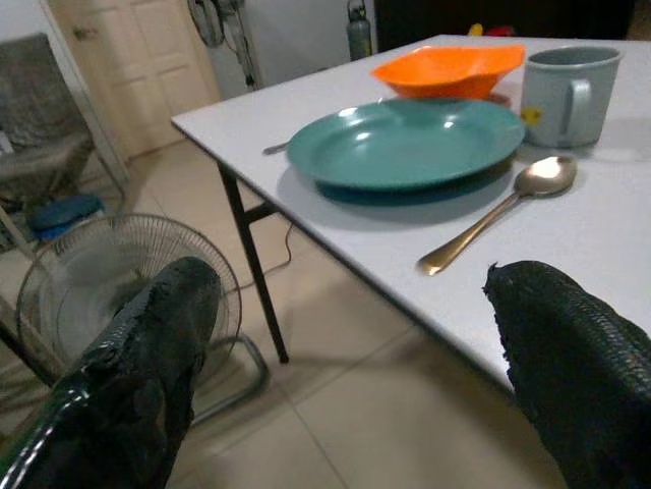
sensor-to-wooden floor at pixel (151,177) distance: wooden floor not found
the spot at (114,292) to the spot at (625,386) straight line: 986 millimeters
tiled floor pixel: (336,408)
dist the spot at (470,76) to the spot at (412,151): 108 millimeters
